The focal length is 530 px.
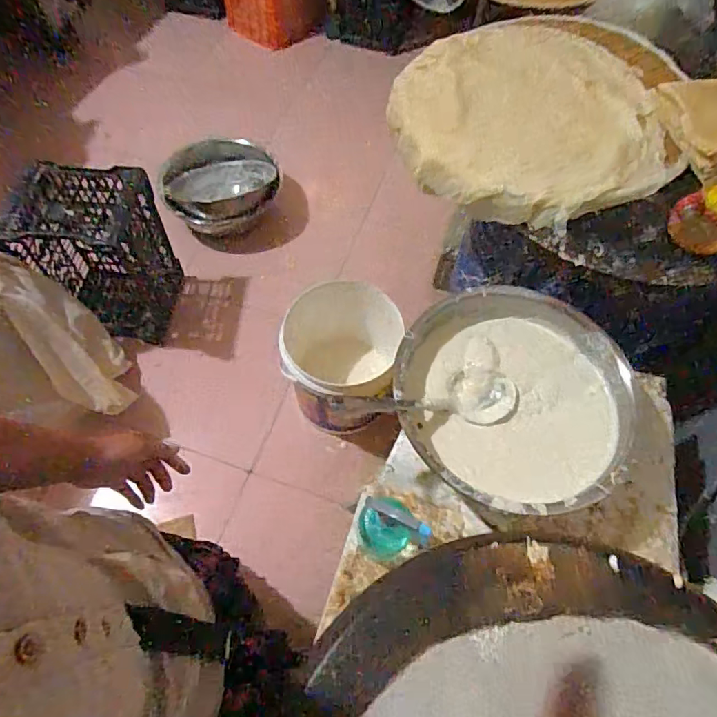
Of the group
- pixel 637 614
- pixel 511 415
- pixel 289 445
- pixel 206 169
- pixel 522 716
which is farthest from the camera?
pixel 206 169

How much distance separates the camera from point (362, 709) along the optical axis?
0.48 meters

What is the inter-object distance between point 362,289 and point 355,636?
3.280 ft

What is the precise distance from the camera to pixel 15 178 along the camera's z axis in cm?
129.5

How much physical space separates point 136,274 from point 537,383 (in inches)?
46.51

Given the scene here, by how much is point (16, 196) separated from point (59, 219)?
10.7 cm

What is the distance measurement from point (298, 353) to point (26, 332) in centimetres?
66.0

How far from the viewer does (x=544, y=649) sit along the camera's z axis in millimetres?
505

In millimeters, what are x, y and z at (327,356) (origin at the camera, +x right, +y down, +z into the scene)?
(-87, -7, 1483)

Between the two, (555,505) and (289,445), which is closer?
(555,505)

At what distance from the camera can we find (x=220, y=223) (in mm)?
1768

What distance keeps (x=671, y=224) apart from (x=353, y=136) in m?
1.35

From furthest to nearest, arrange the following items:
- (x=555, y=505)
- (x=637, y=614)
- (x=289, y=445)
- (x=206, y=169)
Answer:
(x=206, y=169)
(x=289, y=445)
(x=555, y=505)
(x=637, y=614)

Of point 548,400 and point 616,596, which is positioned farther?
point 548,400

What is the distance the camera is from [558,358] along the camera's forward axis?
0.93 metres

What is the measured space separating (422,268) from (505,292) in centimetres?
93.5

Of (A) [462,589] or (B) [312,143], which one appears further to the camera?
(B) [312,143]

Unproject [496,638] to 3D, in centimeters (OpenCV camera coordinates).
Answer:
(13.2, 26.8, 51.0)

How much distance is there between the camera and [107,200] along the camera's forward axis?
140.2 centimetres

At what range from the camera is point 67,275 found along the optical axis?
1.47 m

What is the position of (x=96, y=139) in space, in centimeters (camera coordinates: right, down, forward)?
(-106.1, -88.6, 209.8)

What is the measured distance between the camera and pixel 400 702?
18.86 inches

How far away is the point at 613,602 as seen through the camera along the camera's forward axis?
534 mm
